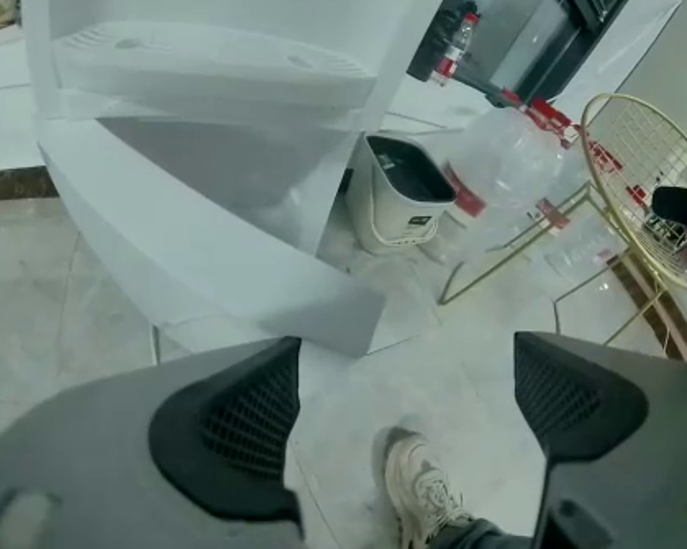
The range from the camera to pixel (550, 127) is 36.2 cm.
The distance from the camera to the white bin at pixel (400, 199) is 47.1 cm.
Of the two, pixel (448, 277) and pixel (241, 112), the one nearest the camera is pixel (241, 112).
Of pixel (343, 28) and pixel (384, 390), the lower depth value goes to pixel (343, 28).
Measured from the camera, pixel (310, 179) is 31.3 cm away.
